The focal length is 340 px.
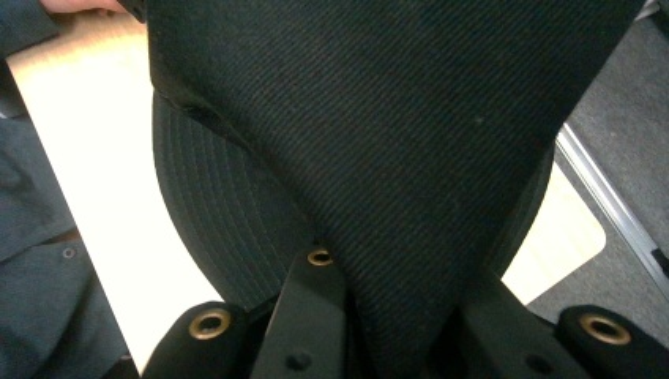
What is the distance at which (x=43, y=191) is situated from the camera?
434 mm

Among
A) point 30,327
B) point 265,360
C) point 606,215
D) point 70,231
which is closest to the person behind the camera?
point 265,360

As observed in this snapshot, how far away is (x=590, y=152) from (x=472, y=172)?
1465 mm

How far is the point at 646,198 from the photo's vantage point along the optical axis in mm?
1196

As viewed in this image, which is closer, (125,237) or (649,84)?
(125,237)

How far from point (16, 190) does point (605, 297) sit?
1.492 metres

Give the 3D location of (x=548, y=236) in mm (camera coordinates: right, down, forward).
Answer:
(293, 62, 463)

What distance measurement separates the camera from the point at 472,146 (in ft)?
0.206

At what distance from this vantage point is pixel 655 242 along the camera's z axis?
116.2 cm

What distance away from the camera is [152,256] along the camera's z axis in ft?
1.347

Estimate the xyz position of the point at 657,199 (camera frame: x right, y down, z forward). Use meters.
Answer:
(1.142, 0.033, 1.199)

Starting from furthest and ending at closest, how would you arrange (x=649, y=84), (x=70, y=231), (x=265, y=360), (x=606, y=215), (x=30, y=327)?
(x=649, y=84), (x=606, y=215), (x=70, y=231), (x=30, y=327), (x=265, y=360)

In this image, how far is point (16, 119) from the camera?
464 mm

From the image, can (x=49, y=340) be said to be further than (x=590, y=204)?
No

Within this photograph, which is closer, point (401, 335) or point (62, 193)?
point (401, 335)

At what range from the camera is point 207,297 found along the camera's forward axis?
40.7cm

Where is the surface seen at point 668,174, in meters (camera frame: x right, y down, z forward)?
(1.206, -0.057, 1.226)

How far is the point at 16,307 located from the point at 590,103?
1.641 metres

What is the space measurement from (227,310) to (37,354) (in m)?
0.463

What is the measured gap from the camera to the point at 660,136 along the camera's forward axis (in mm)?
1259

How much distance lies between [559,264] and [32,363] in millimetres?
644

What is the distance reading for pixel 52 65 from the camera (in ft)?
1.483

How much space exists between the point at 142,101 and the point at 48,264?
225 millimetres
